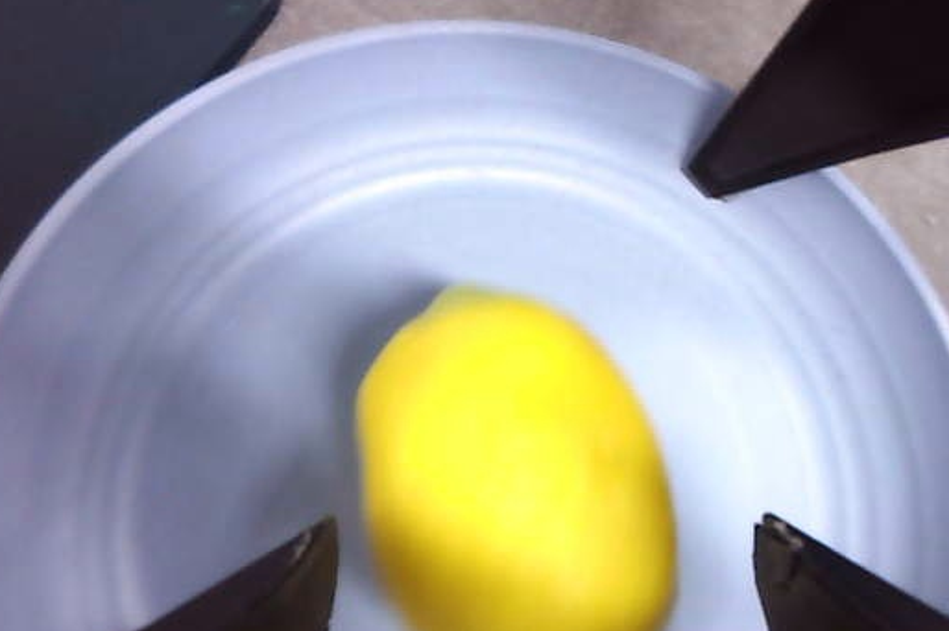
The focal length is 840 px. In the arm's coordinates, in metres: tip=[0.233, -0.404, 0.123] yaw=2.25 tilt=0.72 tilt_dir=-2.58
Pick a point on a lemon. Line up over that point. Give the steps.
Lemon: at (514, 495)
Spot straight below the gripper: (536, 565)
Gap right in the picture: about -0.004 m
Gap up in the picture: about 0.012 m
Picture right, in the arm's axes = (cos(yaw), sin(yaw)) = (cos(2.25), sin(2.25)) = (-0.628, 0.778)
Picture up, in the arm's axes = (-sin(yaw), cos(yaw)) = (-0.778, -0.628)
Move = gap right * picture right + gap up * picture up = -0.004 * (-0.628, 0.778) + 0.012 * (-0.778, -0.628) = (-0.007, -0.011) m
Target = tip + move = (0.233, -0.404) + (-0.007, -0.011) = (0.226, -0.415) m
Length of the move = sqrt((-0.007)^2 + (-0.011)^2) = 0.013 m
Lined up to begin with (within 0.02 m)? 0.013 < 0.02, so yes
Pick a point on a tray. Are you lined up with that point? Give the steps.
Tray: at (74, 61)
Spot straight below the gripper: (536, 565)
Gap right in the picture: about -0.134 m
Gap up in the picture: about 0.157 m
Picture right, in the arm's axes = (cos(yaw), sin(yaw)) = (cos(2.25), sin(2.25)) = (-0.628, 0.778)
Picture up, in the arm's axes = (-sin(yaw), cos(yaw)) = (-0.778, -0.628)
Move = gap right * picture right + gap up * picture up = -0.134 * (-0.628, 0.778) + 0.157 * (-0.778, -0.628) = (-0.038, -0.203) m
Target = tip + move = (0.233, -0.404) + (-0.038, -0.203) = (0.195, -0.607) m
Length of the move = sqrt((-0.038)^2 + (-0.203)^2) = 0.207 m
Lined up (within 0.02 m)? 0.207 >= 0.02, so no
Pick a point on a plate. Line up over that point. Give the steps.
Plate: at (168, 340)
Spot straight below the gripper: (536, 565)
Gap right in the picture: about -0.086 m
Gap up in the picture: about 0.058 m
Picture right, in the arm's axes = (cos(yaw), sin(yaw)) = (cos(2.25), sin(2.25)) = (-0.628, 0.778)
Picture up, in the arm's axes = (-sin(yaw), cos(yaw)) = (-0.778, -0.628)
Move = gap right * picture right + gap up * picture up = -0.086 * (-0.628, 0.778) + 0.058 * (-0.778, -0.628) = (0.009, -0.103) m
Target = tip + move = (0.233, -0.404) + (0.009, -0.103) = (0.242, -0.507) m
Length of the move = sqrt(0.009^2 + (-0.103)^2) = 0.103 m
Lined up to begin with (within 0.02 m)? 0.103 >= 0.02, so no
